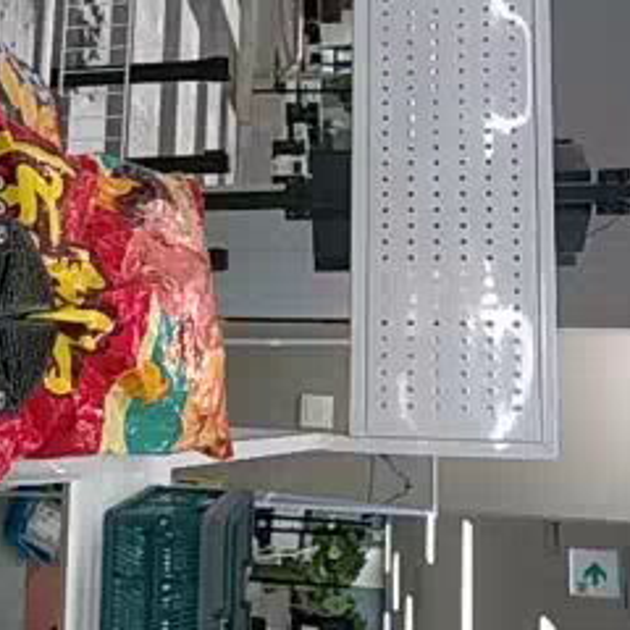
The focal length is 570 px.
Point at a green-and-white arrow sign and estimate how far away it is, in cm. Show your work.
Location: (597, 576)
Opposite edges: (570, 573), (620, 573)
Apparent size = 620 - 570 = 50 px
True size ≈ 23.2 cm
Distance from the camera = focal length × true size / apparent size = 570 × 23.2 / 50 = 264.5 cm
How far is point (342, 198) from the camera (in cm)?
148.4
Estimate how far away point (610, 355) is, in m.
2.03
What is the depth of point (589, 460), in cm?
200.2
